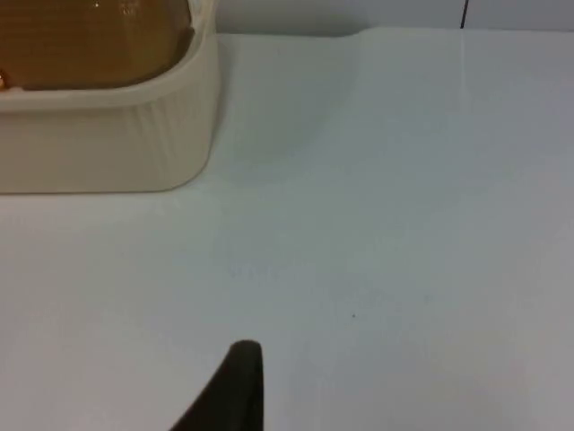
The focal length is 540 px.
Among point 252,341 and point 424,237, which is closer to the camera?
point 252,341

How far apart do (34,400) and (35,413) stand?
1.1 cm

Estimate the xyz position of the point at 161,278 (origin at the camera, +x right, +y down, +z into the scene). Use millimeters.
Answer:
(-109, 42, 481)

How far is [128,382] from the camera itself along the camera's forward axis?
0.42m

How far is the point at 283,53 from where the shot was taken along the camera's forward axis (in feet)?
2.33

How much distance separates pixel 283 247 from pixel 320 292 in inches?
2.36

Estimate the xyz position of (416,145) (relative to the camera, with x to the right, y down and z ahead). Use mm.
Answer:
(137, -89, 574)

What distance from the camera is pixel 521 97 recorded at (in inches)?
24.29

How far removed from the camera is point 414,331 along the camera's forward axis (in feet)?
1.41

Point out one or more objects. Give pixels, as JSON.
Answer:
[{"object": "copper handle", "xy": [4, 81]}]

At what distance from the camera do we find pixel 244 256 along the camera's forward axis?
1.615ft

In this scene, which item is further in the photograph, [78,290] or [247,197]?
[247,197]

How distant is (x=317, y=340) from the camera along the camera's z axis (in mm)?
431

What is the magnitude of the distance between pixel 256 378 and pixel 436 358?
1.131 ft

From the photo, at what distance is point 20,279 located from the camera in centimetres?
49.0

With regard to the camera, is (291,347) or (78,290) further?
(78,290)

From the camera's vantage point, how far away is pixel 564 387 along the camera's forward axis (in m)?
0.39

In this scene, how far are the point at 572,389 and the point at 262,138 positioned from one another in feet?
1.23
